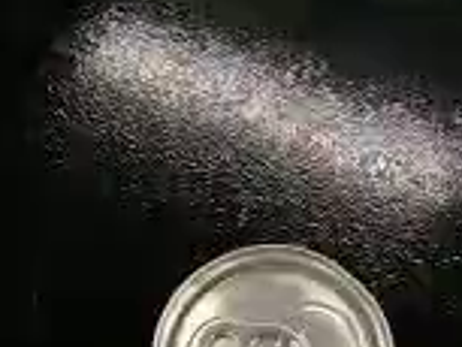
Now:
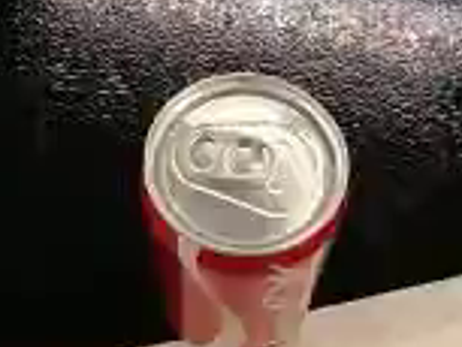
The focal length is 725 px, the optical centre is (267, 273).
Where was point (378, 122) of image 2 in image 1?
hidden
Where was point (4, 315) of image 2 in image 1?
out of view
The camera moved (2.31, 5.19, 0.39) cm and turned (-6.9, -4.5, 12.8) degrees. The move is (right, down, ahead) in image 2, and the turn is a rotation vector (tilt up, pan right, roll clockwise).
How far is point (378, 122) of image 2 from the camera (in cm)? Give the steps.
In image 1: hidden, so can't triangulate
Depth by eye ≈ 32.7 cm
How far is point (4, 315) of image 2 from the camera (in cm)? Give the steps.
In image 1: out of view, so can't triangulate
Depth by eye ≈ 28.5 cm
